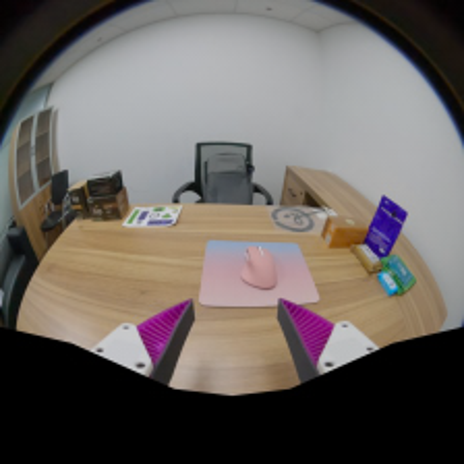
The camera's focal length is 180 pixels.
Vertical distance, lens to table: 31cm
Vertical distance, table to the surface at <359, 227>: 8cm
